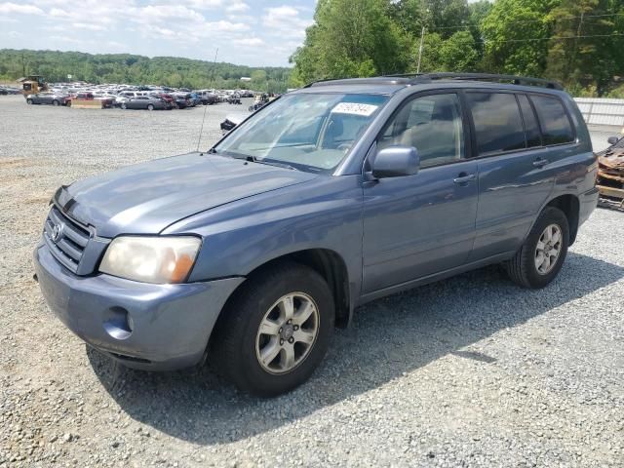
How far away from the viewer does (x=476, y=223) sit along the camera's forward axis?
4016 mm

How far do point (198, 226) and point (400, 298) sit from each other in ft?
8.20

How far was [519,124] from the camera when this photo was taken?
4480 millimetres

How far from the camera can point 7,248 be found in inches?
220

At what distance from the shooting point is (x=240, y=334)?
2752 mm

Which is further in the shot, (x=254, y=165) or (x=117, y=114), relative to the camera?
(x=117, y=114)

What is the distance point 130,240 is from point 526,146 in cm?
348

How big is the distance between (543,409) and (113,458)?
95.8 inches

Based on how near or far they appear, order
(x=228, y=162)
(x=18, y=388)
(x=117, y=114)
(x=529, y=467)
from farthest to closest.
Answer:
(x=117, y=114)
(x=228, y=162)
(x=18, y=388)
(x=529, y=467)

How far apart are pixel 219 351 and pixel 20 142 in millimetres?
15918

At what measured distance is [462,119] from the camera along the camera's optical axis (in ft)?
13.0

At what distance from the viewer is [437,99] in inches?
152

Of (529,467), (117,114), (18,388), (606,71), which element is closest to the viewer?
(529,467)

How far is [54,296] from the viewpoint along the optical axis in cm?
280

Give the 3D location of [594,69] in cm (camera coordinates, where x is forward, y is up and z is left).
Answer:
(5569, 1788, -3072)

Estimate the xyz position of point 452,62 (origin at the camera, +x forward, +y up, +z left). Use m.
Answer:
(68.25, 22.82, -18.79)

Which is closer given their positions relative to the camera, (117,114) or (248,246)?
(248,246)

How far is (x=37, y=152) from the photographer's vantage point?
1366 centimetres

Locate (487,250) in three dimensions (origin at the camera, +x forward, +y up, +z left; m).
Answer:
(4.25, -0.13, -1.45)

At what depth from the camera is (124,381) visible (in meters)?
3.17

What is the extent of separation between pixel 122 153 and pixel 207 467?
12.9m

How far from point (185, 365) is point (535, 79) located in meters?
4.17

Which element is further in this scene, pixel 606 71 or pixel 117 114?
pixel 606 71
